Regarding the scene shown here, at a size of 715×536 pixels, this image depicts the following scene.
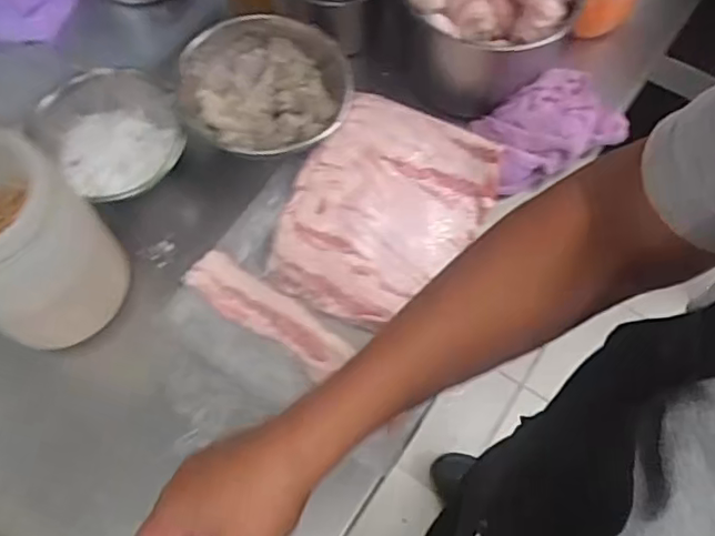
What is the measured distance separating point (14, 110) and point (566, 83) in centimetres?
58.8

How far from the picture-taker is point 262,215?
2.120 feet

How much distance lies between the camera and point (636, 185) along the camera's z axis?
1.277ft

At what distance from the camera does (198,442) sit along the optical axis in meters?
0.567

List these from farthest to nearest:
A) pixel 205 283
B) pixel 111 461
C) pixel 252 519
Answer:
pixel 205 283, pixel 111 461, pixel 252 519

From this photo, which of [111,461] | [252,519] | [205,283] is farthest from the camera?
[205,283]

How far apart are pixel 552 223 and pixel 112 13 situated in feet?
2.058

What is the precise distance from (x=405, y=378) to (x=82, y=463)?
32.4 cm

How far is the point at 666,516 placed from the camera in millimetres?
226

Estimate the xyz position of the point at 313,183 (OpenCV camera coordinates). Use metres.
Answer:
(-0.043, -0.083, 0.631)

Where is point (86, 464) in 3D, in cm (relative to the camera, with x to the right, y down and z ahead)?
(-23.5, 17.0, 55.1)

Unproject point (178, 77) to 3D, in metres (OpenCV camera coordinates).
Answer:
(-0.179, -0.190, 0.637)

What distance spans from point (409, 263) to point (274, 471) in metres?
0.271

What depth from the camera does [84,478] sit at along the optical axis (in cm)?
54.8

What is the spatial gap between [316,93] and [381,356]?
13.80 inches

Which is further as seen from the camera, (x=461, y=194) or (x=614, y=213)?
(x=461, y=194)

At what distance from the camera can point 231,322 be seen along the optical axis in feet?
1.957

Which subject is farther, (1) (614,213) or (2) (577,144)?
(2) (577,144)

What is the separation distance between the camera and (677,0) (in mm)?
764

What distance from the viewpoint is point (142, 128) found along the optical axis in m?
0.654

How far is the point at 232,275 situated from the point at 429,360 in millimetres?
277

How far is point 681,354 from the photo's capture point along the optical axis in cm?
24.6

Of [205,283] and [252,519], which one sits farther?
[205,283]
